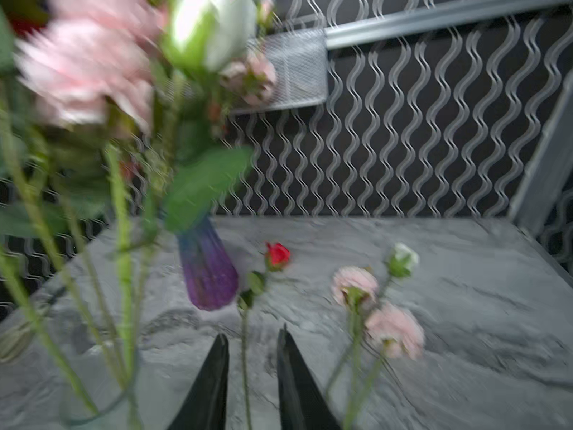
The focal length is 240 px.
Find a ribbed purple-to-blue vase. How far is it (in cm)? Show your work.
Position in the image: (211, 276)
Edges: (184, 276), (227, 254)
Span in pixels = sqrt((227 - 184)^2 + (276 - 254)^2) = 48 px
Actual span: about 8.7 cm
Distance from the camera = focal length * actual span / span in pixels = 240 * 8.7 / 48 = 43.5 cm
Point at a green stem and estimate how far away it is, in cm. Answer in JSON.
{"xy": [347, 351], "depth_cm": 38.1}
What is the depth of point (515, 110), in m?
0.47
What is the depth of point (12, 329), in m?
0.52
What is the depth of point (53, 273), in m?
0.71
